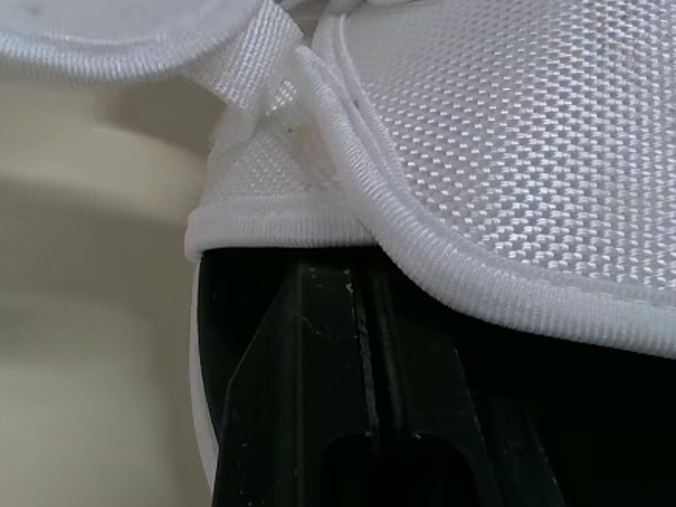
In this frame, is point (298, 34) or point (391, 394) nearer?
point (391, 394)

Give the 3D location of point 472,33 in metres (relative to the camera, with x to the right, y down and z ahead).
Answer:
(0.018, -0.029, 0.081)

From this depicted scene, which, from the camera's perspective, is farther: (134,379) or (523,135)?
(134,379)

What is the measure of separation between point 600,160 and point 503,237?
15mm

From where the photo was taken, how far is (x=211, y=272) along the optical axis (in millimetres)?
99

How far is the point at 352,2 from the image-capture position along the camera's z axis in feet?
0.313

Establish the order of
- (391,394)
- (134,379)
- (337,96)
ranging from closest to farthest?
1. (391,394)
2. (337,96)
3. (134,379)

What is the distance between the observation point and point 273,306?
73 millimetres

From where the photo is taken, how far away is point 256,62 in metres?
0.087

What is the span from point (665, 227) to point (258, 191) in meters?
0.051

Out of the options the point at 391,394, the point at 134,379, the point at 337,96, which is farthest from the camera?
the point at 134,379

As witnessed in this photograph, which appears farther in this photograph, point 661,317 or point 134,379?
point 134,379

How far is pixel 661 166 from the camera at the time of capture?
7.0cm

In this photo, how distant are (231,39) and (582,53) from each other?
0.047 meters

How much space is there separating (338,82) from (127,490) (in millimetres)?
83

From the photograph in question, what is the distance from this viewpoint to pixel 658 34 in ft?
0.252

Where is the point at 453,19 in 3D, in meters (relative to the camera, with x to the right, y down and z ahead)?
(0.016, -0.032, 0.083)

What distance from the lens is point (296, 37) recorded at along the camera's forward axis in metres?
0.091

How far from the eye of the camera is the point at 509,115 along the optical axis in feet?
0.236

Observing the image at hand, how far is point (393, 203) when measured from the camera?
0.231 ft

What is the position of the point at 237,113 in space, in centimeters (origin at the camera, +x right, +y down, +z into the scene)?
(-1.6, -2.2, 9.5)

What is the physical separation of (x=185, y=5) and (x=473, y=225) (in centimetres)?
5.3
